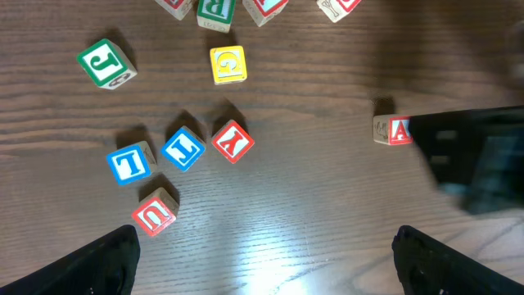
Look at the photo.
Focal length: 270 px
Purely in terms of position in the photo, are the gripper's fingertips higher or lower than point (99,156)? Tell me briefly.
In the photo, the gripper's fingertips appear lower than point (99,156).
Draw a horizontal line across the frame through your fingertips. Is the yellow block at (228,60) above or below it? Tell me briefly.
In the frame, the yellow block at (228,60) is above the fingertips.
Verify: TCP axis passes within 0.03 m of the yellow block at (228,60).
No
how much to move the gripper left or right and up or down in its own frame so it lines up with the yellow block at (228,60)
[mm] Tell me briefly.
You'd move 32 mm left and 37 mm up.
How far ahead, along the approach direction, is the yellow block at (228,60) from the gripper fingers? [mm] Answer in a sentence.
Along the gripper's pointing direction, the yellow block at (228,60) lies ahead of the fingertips by 179 mm.
